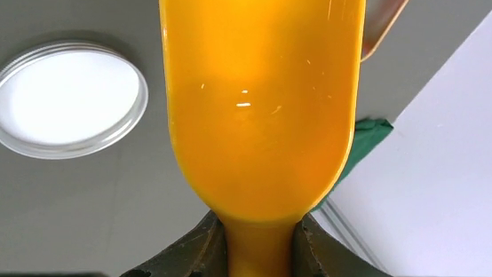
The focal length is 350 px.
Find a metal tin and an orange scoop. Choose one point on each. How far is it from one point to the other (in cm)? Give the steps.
Metal tin: at (81, 148), depth ≈ 23.8 cm
Orange scoop: at (263, 18), depth ≈ 9.2 cm
Difference across the image ≈ 13.2 cm
Depth difference = 23.8 - 9.2 = 14.6 cm
Straight-line distance = √(difference across the image² + depth difference²) = √(13.2² + 14.6²) = 19.7 cm
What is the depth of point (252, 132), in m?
0.102
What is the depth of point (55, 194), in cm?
26.5
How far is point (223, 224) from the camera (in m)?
0.109
